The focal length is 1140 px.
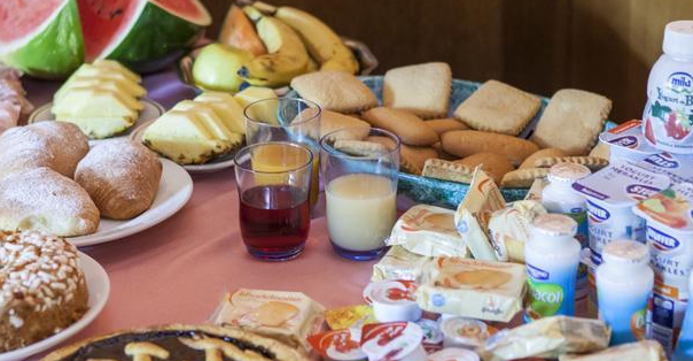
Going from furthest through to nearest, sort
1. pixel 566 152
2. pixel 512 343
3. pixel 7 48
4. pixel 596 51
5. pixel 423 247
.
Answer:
pixel 596 51
pixel 7 48
pixel 566 152
pixel 423 247
pixel 512 343

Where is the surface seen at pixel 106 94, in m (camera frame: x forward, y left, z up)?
(1.98, 0.42, 0.15)

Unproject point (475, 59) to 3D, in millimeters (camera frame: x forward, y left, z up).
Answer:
(3354, -377, 355)

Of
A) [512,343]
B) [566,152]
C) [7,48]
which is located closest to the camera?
[512,343]

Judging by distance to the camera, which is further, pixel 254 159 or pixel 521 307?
pixel 254 159

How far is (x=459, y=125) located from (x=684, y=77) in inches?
22.1

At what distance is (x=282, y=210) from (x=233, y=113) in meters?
0.41

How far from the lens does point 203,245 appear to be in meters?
1.63

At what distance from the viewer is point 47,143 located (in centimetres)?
171

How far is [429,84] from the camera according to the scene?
6.50 feet

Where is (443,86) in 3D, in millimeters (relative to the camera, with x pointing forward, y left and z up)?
(1977, -167, 162)

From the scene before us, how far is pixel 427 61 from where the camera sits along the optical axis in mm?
3346

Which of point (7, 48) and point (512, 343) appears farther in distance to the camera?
point (7, 48)

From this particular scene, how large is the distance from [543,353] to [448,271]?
0.16 m

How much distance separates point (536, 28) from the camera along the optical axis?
10.8ft

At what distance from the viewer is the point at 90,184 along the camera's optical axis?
1.64m

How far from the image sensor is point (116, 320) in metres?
1.44

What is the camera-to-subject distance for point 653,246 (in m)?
1.23

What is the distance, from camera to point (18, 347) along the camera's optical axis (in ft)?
4.11

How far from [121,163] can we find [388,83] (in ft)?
1.88

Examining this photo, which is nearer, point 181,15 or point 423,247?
point 423,247

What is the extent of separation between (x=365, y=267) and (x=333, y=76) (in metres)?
0.49

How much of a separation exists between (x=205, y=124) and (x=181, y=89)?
463mm
